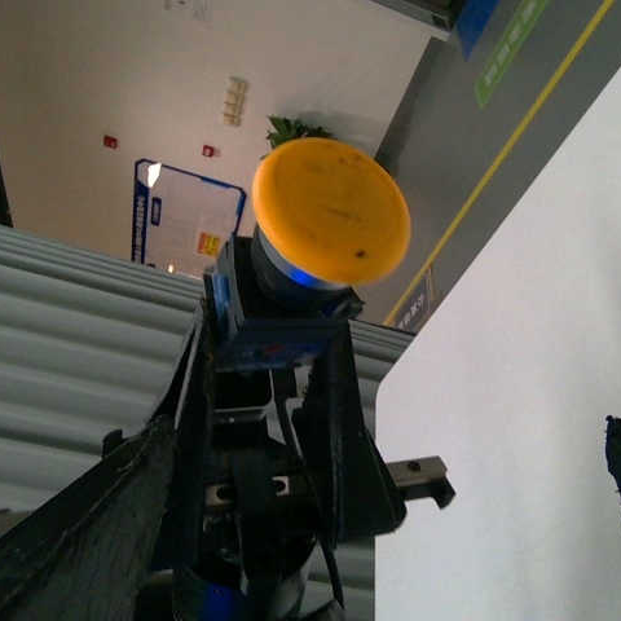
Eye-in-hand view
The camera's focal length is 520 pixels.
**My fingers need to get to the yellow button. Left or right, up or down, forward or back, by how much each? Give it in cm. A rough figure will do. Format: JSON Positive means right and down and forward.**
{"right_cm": -1, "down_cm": -3, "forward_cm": 3}

